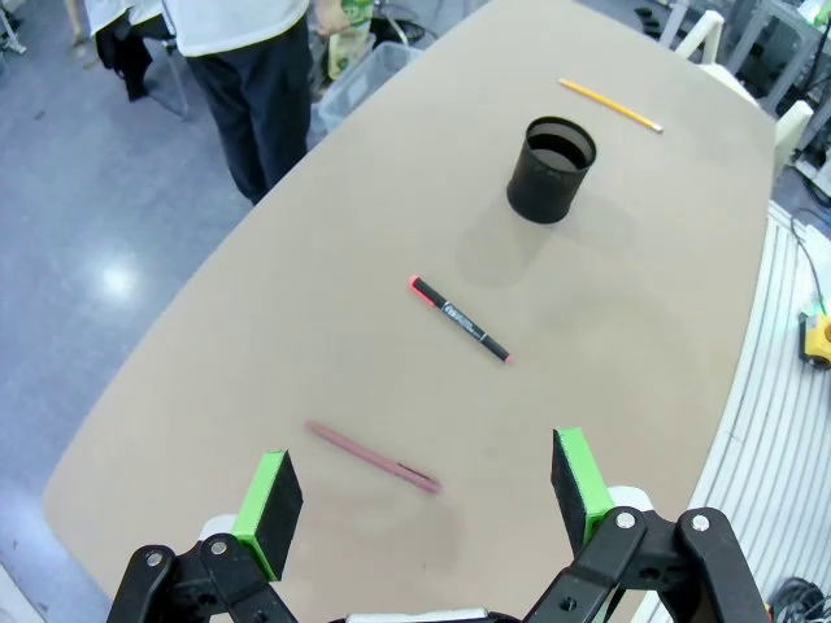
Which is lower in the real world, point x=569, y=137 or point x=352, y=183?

Point x=352, y=183 is lower.

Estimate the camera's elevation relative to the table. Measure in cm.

It's 45.9 cm up.

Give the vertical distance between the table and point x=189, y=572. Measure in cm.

Its height is 35.5 cm.

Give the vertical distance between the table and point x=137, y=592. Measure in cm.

It's 36.6 cm up.

